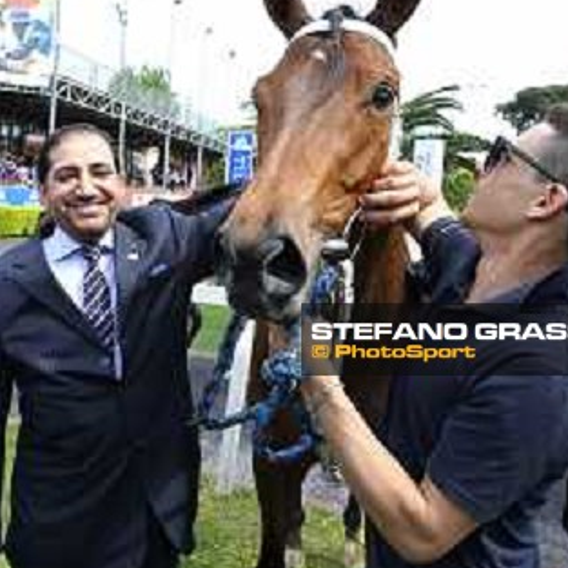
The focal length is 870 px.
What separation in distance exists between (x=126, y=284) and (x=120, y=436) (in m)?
0.40

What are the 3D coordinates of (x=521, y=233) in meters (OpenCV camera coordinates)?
(0.48, -0.11, 1.83)

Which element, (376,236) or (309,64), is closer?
(309,64)

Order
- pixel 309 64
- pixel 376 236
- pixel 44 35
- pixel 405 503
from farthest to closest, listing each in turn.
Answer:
pixel 44 35 > pixel 376 236 > pixel 309 64 > pixel 405 503

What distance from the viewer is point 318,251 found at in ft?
6.51

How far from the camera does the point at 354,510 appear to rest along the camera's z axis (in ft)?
15.2

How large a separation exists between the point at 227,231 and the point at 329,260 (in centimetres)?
34

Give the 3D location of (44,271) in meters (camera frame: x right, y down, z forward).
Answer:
(-0.64, -0.03, 2.29)

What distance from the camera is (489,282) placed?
187 cm

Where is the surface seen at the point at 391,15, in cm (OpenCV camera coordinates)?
(30, -75, 242)

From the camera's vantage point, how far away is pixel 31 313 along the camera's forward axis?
2279 mm

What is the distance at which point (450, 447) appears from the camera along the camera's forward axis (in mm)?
1653

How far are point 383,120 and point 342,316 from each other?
0.53 m

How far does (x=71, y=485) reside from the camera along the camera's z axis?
2.29 meters

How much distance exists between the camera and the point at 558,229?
1793 mm

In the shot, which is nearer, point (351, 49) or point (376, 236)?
point (351, 49)

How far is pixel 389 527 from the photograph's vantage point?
5.51 ft

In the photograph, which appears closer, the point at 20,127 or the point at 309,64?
the point at 309,64

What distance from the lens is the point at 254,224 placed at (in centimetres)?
186

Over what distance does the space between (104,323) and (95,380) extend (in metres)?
0.15

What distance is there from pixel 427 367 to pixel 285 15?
1178 millimetres

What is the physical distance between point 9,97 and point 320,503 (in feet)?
88.0

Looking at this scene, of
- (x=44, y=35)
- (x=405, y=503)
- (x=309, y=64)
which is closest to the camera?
(x=405, y=503)
